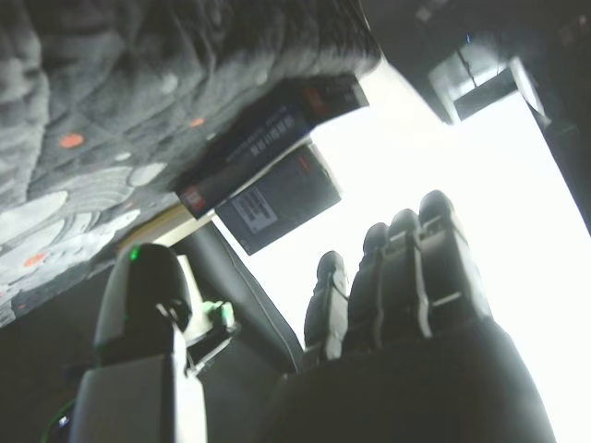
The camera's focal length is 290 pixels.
- Find the depth of pixel <242, 213>. Report lengths in m.
- Approx. 0.268 m
- What's the z-distance of pixel <310, 164> from the camera, in m?
- Approx. 0.246 m
- dist pixel <242, 213> to pixel <310, 164>, in m?
- Approx. 0.078 m
